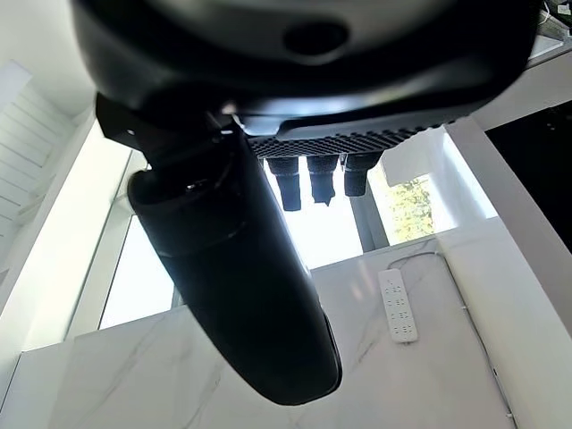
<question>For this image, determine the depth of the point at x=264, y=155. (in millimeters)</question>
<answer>~104 mm</answer>
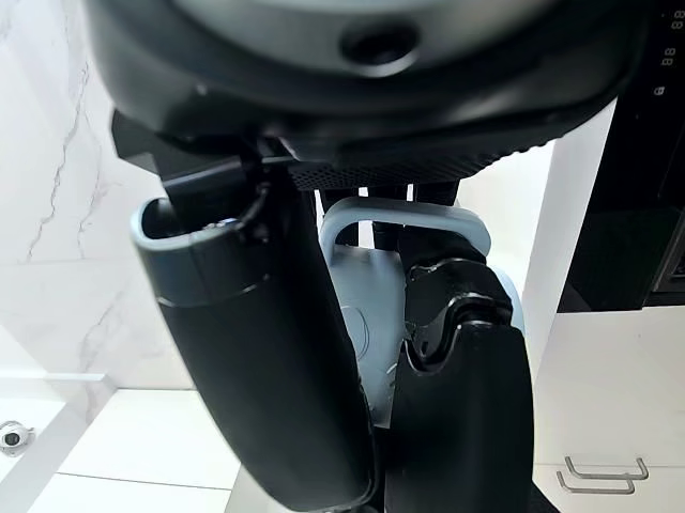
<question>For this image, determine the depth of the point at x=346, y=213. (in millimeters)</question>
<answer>~99 mm</answer>
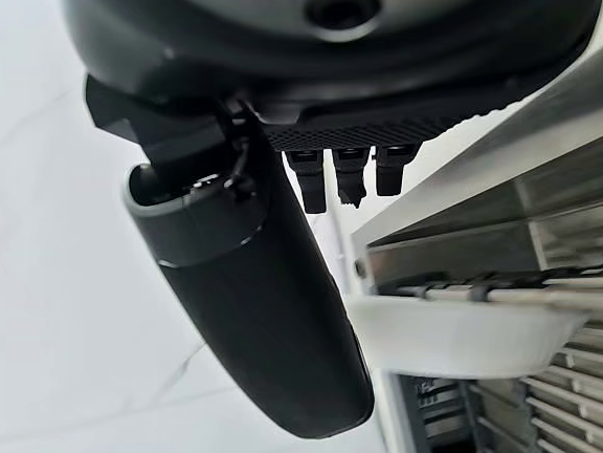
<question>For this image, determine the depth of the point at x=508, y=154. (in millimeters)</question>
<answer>~142 mm</answer>
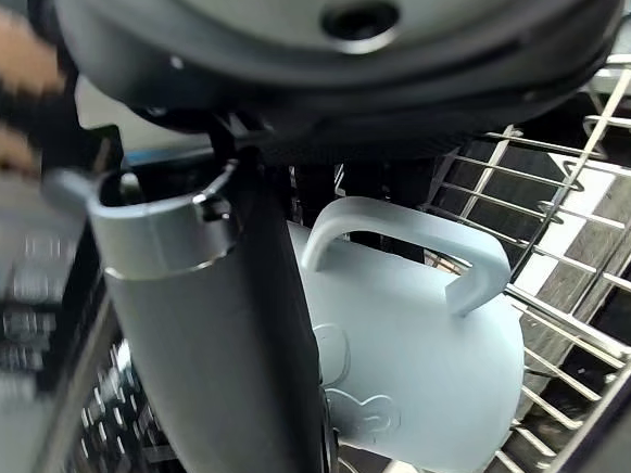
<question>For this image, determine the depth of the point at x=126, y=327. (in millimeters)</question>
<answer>~64 mm</answer>
